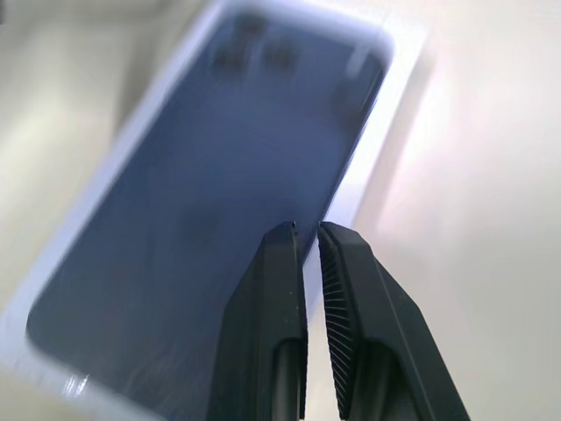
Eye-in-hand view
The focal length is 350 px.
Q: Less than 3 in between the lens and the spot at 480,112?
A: no
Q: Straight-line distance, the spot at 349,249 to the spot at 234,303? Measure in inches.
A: 1.1 in
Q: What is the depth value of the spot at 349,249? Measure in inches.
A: 2.9 in
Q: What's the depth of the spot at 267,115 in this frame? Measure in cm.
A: 12.3 cm
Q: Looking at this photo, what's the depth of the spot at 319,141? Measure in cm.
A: 12.5 cm
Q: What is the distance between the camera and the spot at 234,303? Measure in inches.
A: 2.6 in
